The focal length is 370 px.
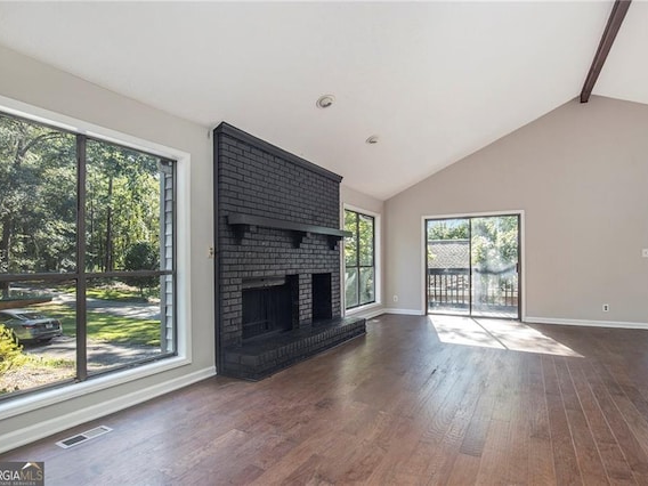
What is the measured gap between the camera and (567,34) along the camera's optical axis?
13.2ft

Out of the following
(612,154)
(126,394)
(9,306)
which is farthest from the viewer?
(612,154)

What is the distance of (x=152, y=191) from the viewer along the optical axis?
3.38 m

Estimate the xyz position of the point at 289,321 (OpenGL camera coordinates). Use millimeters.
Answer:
(-457, -1041, -4960)

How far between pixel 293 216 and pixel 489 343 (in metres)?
3.16

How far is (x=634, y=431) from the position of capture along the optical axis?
2.40m

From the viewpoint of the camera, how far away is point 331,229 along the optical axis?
208 inches

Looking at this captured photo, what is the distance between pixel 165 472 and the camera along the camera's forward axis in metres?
2.05

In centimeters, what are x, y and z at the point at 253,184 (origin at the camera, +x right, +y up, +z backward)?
(-77, 65, -415)

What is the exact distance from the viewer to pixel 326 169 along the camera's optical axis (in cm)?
557

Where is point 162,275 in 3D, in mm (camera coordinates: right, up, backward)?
(-1455, -294, -3411)

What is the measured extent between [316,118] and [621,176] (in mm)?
5270

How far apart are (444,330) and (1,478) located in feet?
17.6

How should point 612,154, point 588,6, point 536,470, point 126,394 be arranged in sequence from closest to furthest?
point 536,470 < point 126,394 < point 588,6 < point 612,154

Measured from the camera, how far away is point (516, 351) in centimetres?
452

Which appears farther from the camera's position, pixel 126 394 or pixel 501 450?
pixel 126 394

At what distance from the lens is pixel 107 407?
9.21 feet

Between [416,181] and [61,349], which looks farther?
[416,181]

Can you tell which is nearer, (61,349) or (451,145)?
(61,349)

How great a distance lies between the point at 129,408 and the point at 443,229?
607 cm

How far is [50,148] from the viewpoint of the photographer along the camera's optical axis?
2.65 meters

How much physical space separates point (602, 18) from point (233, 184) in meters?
4.38

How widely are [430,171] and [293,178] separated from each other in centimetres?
340
